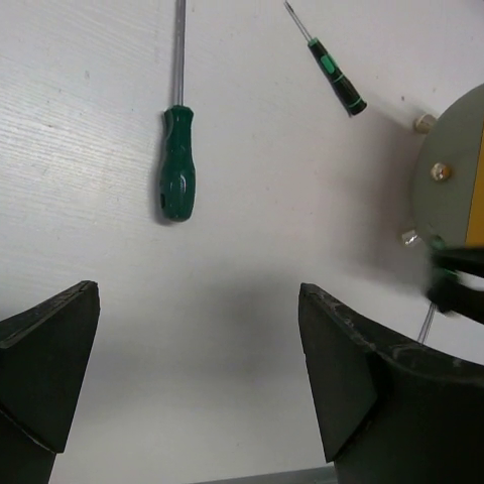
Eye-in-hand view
Left or right of the claw is the large green screwdriver near [175, 166]? Reply in plain English.
=> Should be left.
From the wrist camera, does the grey-green drawer near [452, 166] show up left or right of the gripper? Reply in plain English.
=> Easy: right.
How far ahead of the fingertips, along the gripper's axis, is the large green screwdriver near [175, 166]? Reply in plain English.
=> About 7.0 inches along the axis.
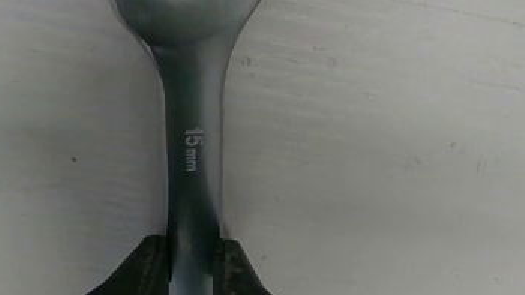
How far ahead of the fingertips, along the gripper's axis, is the small silver wrench near [188, 42]? Reply in plain English.
=> About 0.7 inches along the axis.
